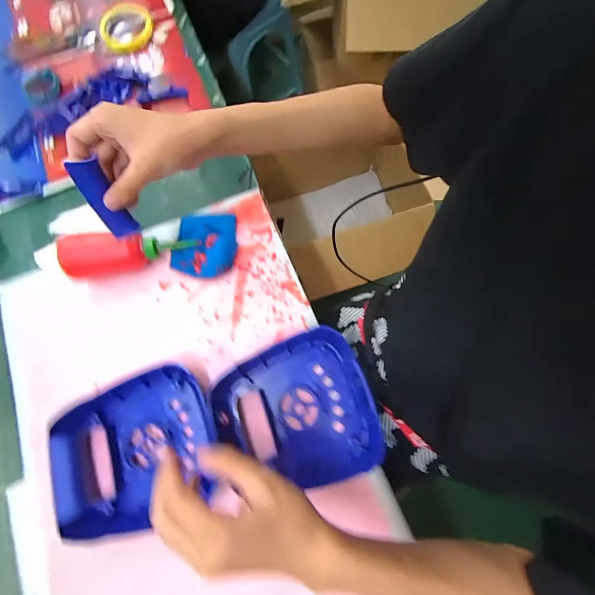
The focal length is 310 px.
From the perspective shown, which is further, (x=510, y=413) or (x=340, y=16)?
(x=340, y=16)

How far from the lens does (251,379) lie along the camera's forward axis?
386 millimetres

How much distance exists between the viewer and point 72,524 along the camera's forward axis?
31.8 cm

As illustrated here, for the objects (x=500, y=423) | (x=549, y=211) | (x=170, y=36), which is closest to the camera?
(x=549, y=211)

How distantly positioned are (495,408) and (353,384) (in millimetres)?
174

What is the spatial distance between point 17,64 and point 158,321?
0.547 m

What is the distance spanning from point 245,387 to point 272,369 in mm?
40

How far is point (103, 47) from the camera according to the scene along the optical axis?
1.792 feet

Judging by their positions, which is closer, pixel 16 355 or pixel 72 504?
pixel 72 504

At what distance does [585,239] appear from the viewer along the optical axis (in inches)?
11.99

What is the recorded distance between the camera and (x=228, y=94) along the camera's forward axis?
1.431 m

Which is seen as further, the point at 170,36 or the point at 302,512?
the point at 170,36

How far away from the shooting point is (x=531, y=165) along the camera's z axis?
0.969 feet

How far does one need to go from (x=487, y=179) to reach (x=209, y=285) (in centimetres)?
35.6

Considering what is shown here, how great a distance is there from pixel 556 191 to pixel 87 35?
759 millimetres

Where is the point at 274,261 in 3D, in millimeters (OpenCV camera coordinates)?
(-33, -51, 435)

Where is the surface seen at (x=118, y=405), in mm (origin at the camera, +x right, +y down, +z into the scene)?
(-222, 134, 379)

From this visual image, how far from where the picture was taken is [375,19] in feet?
2.628

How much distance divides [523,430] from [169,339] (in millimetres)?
443

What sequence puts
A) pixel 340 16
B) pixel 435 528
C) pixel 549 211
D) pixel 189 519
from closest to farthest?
pixel 189 519, pixel 549 211, pixel 435 528, pixel 340 16

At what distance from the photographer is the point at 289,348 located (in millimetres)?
396

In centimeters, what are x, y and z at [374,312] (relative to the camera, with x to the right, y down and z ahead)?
(12.6, 2.5, 50.2)

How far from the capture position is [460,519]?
386mm
